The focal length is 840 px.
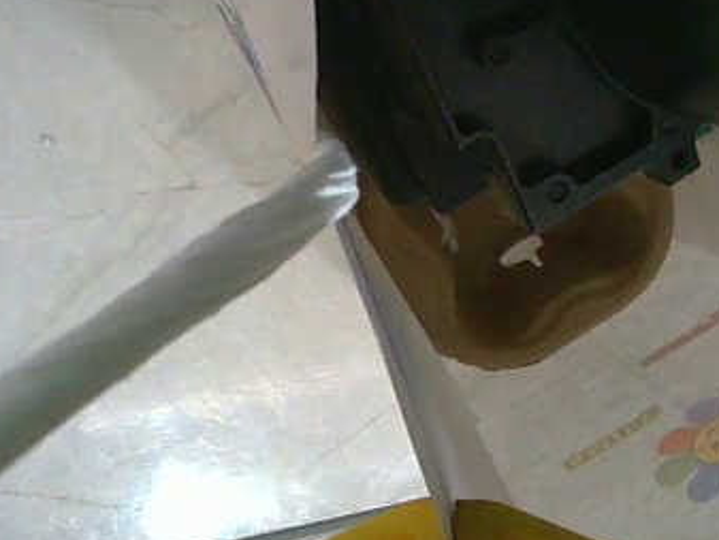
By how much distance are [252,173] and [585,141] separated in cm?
22.0

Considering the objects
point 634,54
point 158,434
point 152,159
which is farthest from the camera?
point 158,434

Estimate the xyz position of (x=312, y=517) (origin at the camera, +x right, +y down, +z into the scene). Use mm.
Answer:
(-19, 106, 369)

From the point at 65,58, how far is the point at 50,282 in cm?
8.4

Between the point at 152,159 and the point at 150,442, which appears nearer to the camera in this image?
the point at 152,159

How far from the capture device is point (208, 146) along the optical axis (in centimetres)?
32.8

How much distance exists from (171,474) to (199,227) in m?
0.103

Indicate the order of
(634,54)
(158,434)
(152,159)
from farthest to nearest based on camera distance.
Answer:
(158,434), (152,159), (634,54)

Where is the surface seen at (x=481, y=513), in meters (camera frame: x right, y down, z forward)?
(0.012, 0.025, 0.085)

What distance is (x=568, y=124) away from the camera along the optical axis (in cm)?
12.4

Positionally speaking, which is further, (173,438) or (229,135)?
(173,438)

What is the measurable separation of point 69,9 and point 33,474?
179mm

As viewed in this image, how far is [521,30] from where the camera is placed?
0.117m

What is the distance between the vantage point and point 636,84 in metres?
0.113

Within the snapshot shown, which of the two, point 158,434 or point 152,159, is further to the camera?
point 158,434

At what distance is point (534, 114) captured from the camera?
12.3 centimetres

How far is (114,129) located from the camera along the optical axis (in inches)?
12.64

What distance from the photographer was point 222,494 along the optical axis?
1.181 feet

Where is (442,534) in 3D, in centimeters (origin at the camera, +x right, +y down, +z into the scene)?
(0.8, 2.5, 7.9)

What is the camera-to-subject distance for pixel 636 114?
0.126 meters

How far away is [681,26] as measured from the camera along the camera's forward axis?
9.5 cm

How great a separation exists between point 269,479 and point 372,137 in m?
0.249

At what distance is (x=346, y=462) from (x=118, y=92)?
177 mm
